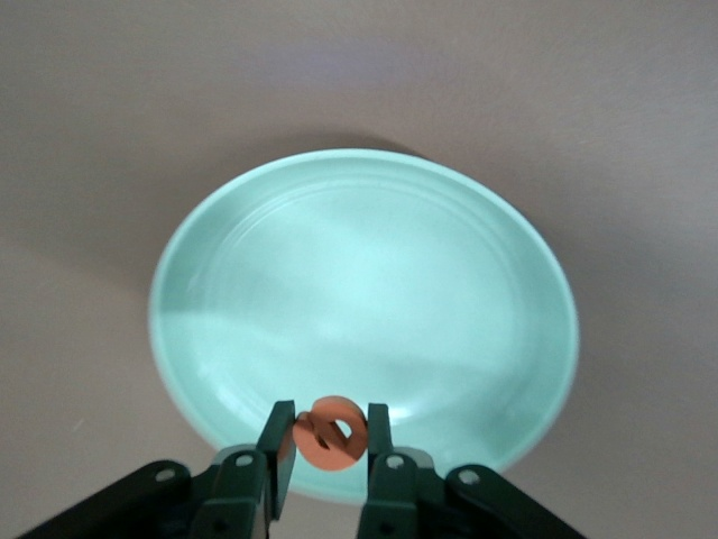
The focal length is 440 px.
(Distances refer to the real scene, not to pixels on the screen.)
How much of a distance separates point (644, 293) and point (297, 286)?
0.167 m

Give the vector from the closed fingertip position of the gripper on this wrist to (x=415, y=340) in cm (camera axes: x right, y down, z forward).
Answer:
(3.8, -2.4, 5.9)

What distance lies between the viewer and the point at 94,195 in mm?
210

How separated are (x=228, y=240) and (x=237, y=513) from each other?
0.130m

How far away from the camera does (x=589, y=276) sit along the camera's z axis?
0.672ft

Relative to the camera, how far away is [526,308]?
7.88 inches

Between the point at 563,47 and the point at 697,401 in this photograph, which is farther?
the point at 697,401

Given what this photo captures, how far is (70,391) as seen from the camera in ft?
0.888

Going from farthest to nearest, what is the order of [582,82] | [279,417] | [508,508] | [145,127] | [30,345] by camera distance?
[30,345] > [145,127] > [582,82] > [279,417] > [508,508]

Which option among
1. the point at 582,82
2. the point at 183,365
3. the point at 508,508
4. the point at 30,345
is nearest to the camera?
the point at 508,508

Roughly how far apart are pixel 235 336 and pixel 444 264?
4.50 inches

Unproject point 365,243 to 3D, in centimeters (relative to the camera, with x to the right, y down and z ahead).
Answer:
(0.2, -1.3, 20.0)

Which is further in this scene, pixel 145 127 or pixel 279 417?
pixel 145 127

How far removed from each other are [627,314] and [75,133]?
0.903ft

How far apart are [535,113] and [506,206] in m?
0.042

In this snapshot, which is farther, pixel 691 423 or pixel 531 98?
pixel 691 423

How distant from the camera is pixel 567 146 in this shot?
18.0 cm

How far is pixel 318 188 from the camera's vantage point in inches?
7.34

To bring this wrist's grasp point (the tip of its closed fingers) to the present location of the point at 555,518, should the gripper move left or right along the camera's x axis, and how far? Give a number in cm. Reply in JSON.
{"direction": "right", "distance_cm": 5.4}

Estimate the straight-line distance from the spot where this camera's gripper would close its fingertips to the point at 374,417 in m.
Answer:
0.027

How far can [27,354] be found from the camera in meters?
0.260

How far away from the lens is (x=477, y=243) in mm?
192

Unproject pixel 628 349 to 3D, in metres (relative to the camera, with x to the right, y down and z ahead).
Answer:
(0.137, 0.040, 0.220)

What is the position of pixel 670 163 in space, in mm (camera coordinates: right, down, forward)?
(129, -45, 179)

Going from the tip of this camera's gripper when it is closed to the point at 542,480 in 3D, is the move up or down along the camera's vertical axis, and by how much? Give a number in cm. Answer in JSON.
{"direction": "down", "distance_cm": 6.9}

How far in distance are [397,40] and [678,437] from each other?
0.257 metres

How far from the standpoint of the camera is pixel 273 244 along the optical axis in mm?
203
